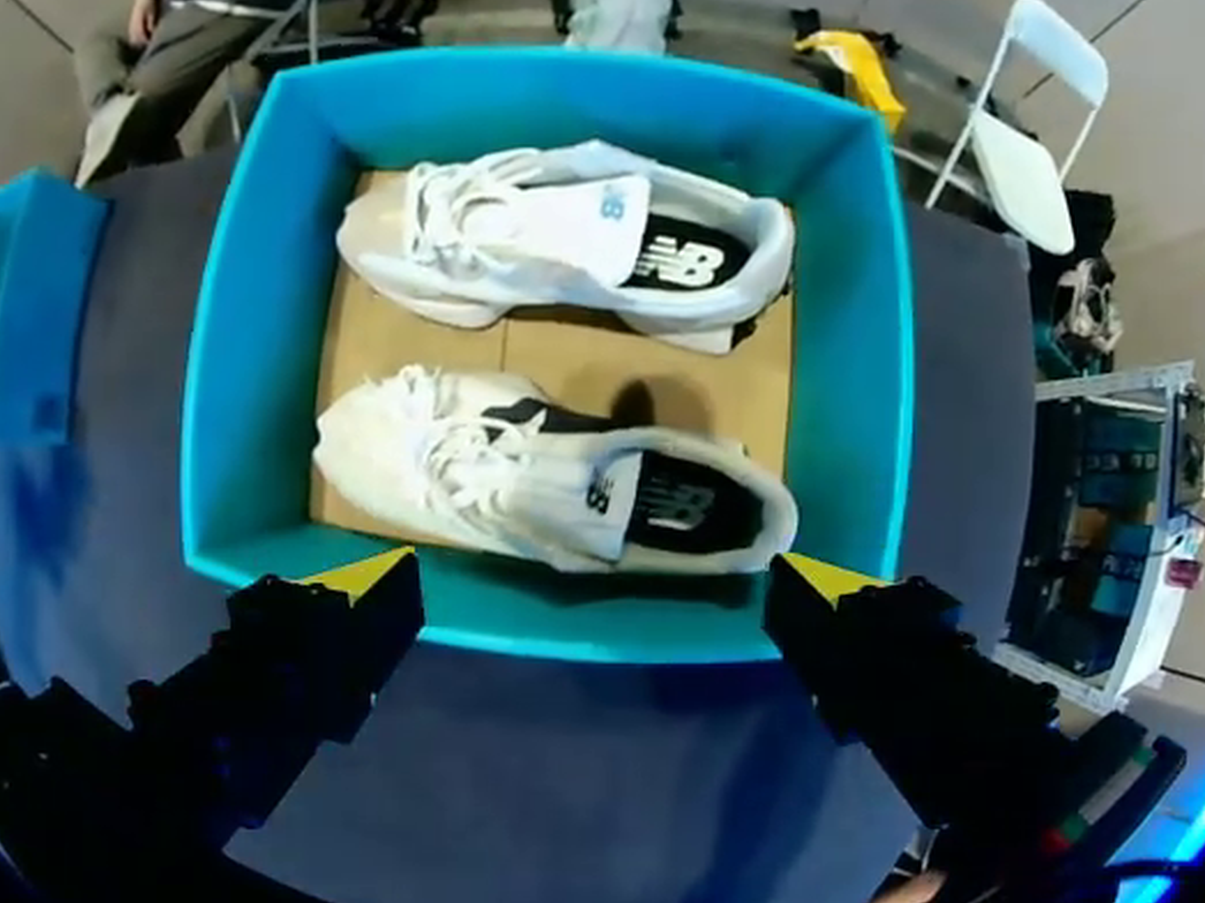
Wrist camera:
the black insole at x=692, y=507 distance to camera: 11.2 in.
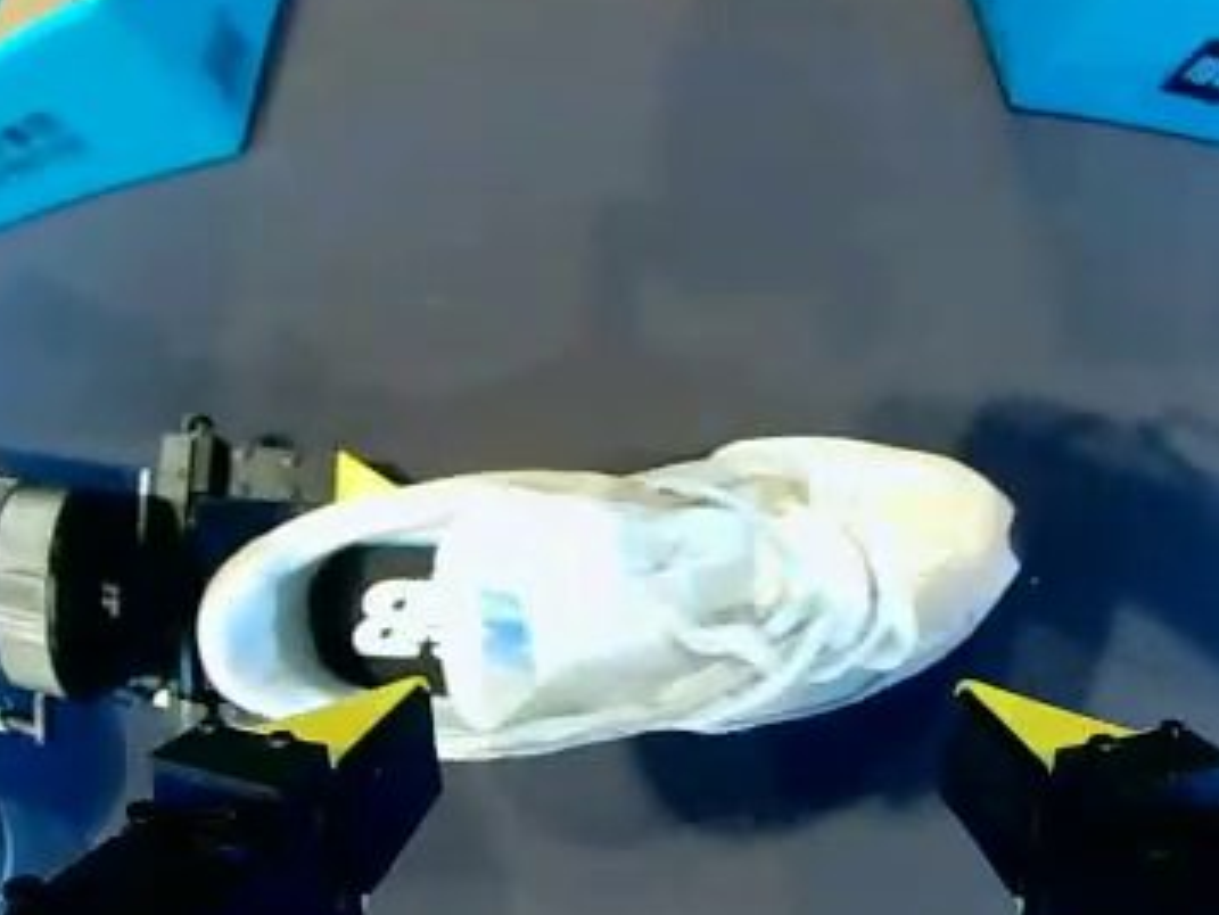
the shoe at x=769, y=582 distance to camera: 8.2 in.
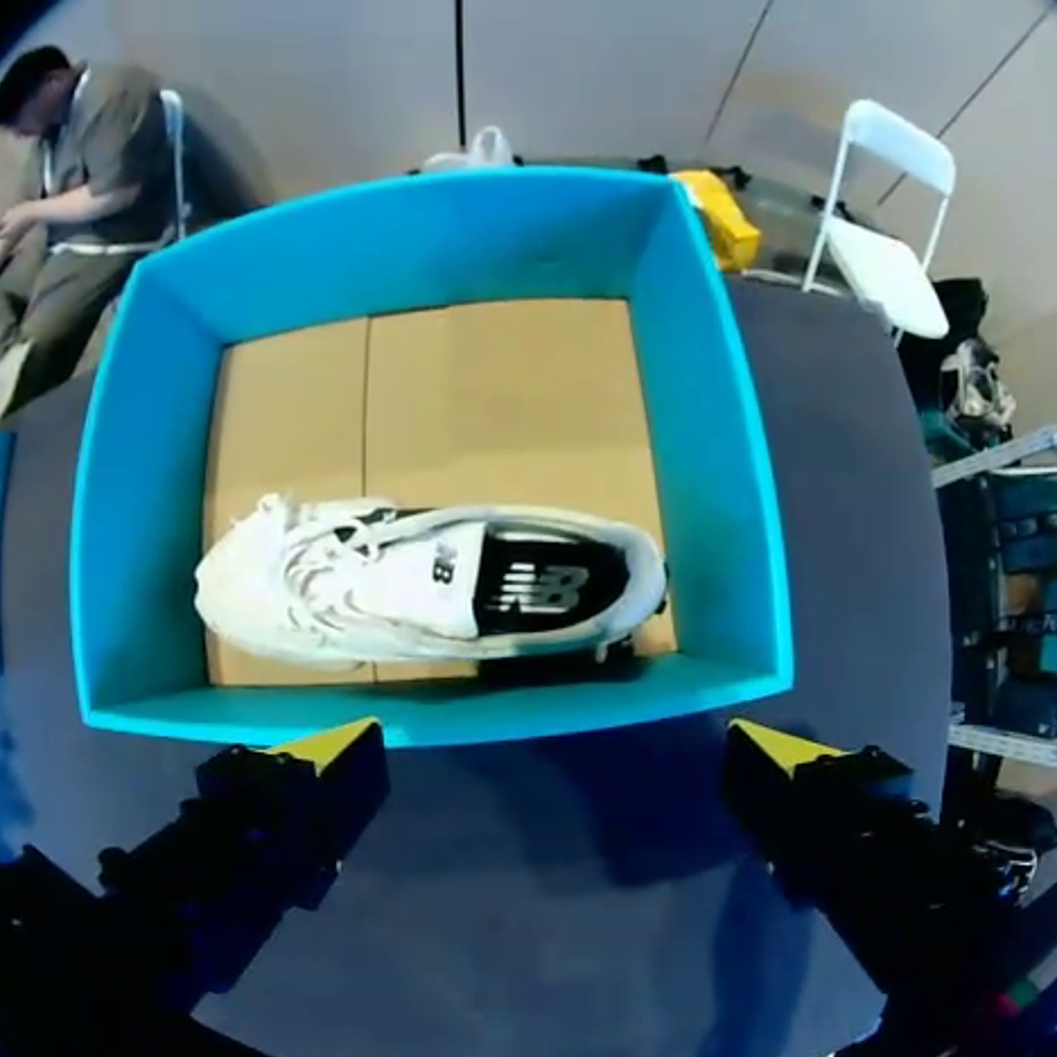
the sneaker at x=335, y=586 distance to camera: 8.5 in.
